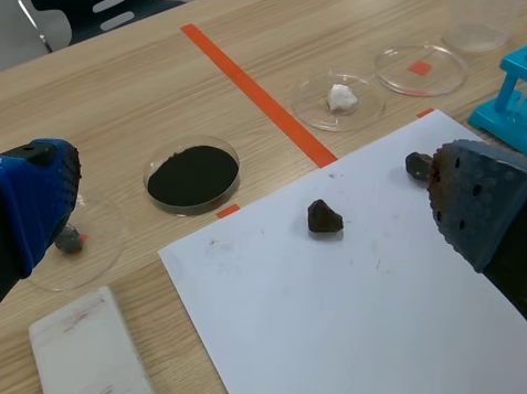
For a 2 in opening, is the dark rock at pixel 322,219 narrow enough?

yes

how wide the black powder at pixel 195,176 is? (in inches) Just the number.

3.2

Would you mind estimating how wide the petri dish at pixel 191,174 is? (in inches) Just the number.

3.5

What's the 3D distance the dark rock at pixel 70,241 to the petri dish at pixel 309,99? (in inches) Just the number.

10.6

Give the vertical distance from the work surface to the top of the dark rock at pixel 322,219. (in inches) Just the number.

0.8

